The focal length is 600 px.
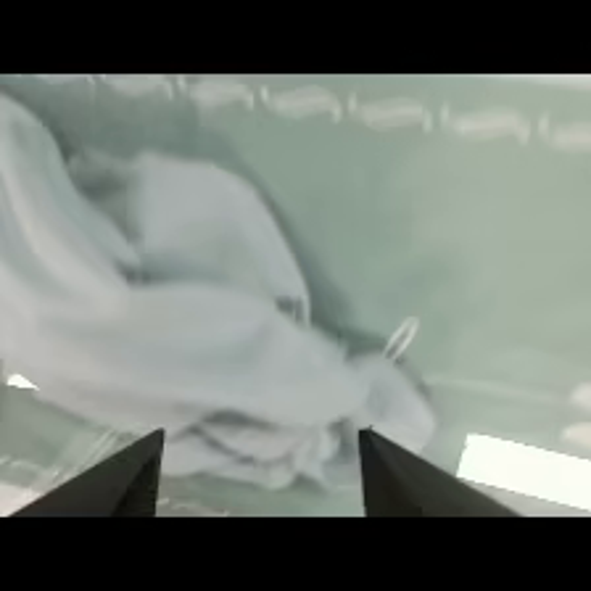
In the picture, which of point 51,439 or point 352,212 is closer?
point 352,212

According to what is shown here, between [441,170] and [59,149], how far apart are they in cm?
16.6

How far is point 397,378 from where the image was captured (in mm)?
284

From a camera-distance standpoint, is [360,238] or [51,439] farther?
[51,439]

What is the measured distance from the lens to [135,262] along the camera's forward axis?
0.29m

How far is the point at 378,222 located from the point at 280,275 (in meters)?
0.05

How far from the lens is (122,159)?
0.27 meters

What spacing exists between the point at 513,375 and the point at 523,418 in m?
0.02

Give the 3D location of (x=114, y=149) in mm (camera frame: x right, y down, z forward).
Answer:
(-63, -79, 268)

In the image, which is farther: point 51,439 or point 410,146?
point 51,439

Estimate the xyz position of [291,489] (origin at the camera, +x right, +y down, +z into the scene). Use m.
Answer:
(0.019, 0.089, 0.335)

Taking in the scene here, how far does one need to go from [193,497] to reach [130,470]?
21.1 centimetres

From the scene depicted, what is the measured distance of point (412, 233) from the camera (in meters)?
0.25

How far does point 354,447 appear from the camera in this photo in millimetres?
305

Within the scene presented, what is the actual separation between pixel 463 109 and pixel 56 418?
0.880 ft

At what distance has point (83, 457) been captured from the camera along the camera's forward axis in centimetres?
36.5

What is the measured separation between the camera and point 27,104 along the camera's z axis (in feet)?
0.87

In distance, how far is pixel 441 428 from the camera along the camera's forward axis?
0.954 feet

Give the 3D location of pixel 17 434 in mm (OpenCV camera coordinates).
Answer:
(-144, 64, 365)

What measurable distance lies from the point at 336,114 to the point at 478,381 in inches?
5.28

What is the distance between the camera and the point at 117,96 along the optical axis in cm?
25.6
